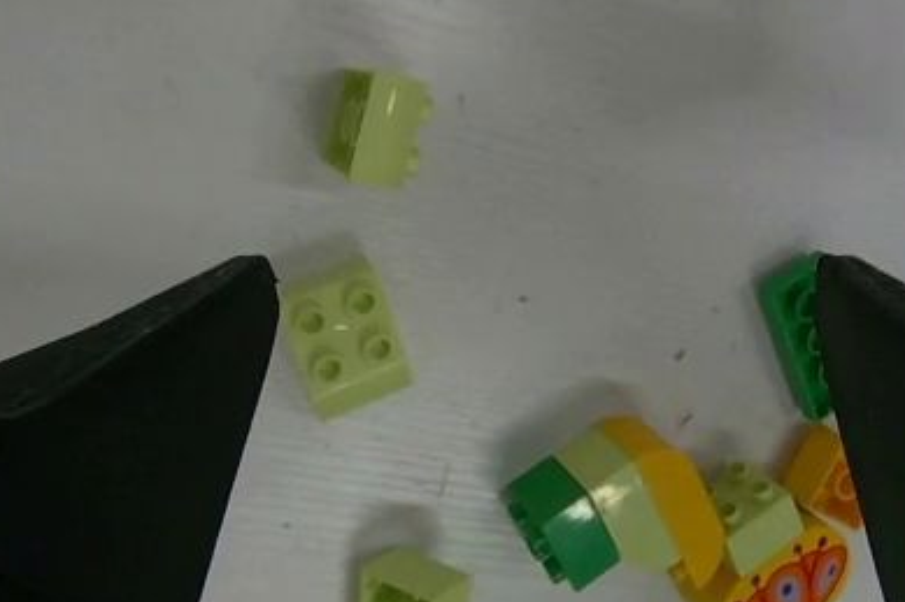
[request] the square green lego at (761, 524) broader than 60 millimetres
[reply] No.
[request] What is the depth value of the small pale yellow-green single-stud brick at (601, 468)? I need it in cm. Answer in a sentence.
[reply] The estimated depth of the small pale yellow-green single-stud brick at (601, 468) from the camera is 31.6 centimetres.
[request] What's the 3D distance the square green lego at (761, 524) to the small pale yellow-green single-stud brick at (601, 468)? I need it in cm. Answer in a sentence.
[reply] The distance from the square green lego at (761, 524) to the small pale yellow-green single-stud brick at (601, 468) is 7.2 centimetres.
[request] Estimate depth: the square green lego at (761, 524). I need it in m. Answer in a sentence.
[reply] The z-distance from the camera to the square green lego at (761, 524) is 0.340 metres.
